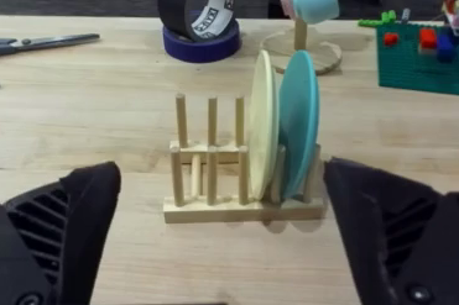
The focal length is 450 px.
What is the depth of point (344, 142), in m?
0.434
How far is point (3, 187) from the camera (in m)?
0.395
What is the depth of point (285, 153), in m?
0.322
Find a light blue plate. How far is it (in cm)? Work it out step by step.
Position in the image: (301, 83)
Opposite edges: (298, 51), (298, 189)
Size in pixels = 189 - 51 = 138 px
True size ≈ 10.6 cm
Depth = focal length · true size / size in pixels = 450 · 10.6 / 138 = 34.6 cm
